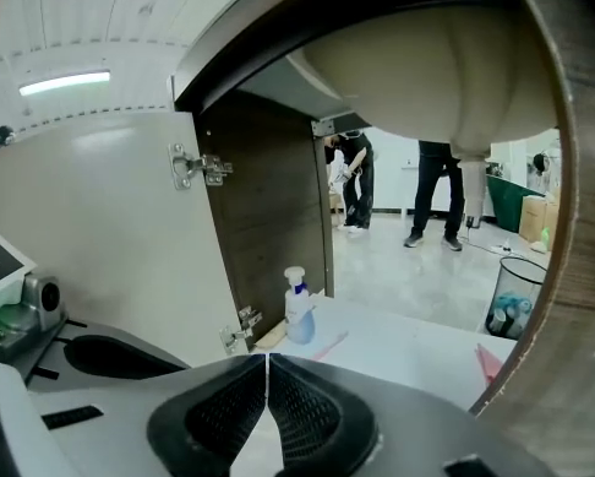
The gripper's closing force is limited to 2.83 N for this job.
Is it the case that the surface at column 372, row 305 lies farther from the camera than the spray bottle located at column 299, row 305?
Yes.
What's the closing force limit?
The closing force limit is 2.83 N.
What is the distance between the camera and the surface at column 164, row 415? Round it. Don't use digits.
Three centimetres.
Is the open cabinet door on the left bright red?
No, the open cabinet door on the left is pale white or grey.
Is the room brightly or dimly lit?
The room is brightly lit, with a long white light on the ceiling.
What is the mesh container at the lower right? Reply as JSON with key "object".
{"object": "waste bin"}
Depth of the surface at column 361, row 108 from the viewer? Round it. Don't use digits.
Twenty-eight centimetres.
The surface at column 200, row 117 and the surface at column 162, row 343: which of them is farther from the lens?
The surface at column 200, row 117.
